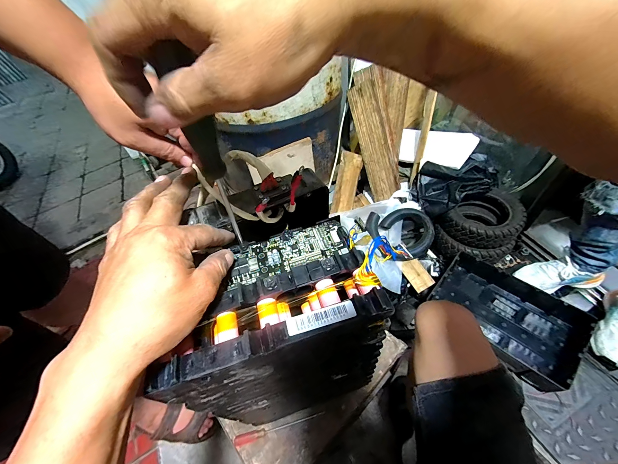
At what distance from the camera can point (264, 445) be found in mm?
456

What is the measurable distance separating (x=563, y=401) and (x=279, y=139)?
3.663 ft

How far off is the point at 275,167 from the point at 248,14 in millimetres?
806

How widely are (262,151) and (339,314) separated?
78.0 cm

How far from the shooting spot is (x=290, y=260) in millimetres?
293

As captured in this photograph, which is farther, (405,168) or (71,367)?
(405,168)

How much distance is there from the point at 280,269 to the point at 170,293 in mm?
118

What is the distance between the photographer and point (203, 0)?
4.52 inches

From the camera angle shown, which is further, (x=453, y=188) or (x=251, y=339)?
(x=453, y=188)

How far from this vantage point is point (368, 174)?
1.039 m

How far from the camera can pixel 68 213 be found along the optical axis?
4.896 feet

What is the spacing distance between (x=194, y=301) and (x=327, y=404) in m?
0.396

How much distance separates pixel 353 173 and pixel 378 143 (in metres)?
0.142

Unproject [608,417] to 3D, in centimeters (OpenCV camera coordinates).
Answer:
(78.4, 48.4, 68.6)

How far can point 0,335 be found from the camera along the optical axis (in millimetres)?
279

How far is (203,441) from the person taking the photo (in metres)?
0.756

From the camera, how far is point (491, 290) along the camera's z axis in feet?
2.898

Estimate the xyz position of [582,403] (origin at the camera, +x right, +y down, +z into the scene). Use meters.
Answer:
(0.740, 0.464, 0.709)

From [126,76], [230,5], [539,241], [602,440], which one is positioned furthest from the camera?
[539,241]

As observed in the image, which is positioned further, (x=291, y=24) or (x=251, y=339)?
(x=251, y=339)

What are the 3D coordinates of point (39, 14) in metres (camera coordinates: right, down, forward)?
(-0.219, -0.177, 0.213)

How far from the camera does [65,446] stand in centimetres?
14.3

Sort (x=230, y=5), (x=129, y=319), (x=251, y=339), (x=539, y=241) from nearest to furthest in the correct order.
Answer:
(x=230, y=5)
(x=129, y=319)
(x=251, y=339)
(x=539, y=241)
